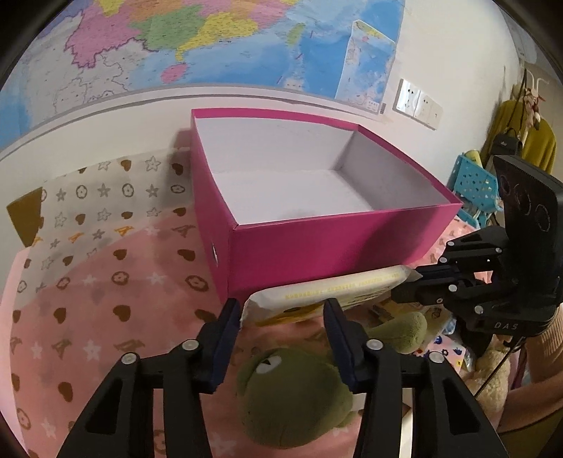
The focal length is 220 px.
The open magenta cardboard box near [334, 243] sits 4.9 in from the camera.
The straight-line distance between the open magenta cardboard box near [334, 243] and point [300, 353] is 2.6 in.
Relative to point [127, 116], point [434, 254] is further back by 3.3 in.
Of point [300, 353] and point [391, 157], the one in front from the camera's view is point [300, 353].
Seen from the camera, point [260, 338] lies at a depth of 6.3 in.
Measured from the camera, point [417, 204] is 10.8 in away.
